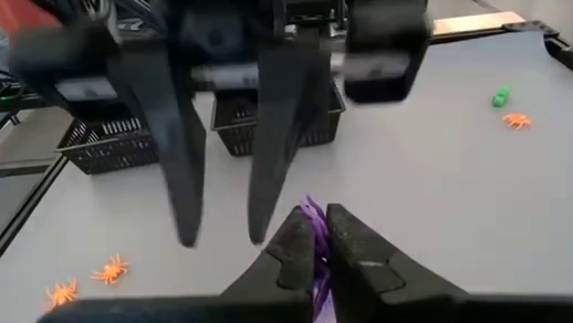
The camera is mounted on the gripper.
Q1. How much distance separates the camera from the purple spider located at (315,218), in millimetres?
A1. 94 mm

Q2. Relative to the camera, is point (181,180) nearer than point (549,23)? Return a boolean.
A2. True

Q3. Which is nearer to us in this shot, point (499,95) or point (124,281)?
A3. Point (124,281)

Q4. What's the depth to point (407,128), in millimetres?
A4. 447 mm

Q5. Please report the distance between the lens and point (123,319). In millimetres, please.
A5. 34 mm

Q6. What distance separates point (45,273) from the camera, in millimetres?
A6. 335 mm

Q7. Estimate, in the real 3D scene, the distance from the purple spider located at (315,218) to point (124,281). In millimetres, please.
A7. 290 mm

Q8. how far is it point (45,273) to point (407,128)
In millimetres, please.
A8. 422 mm

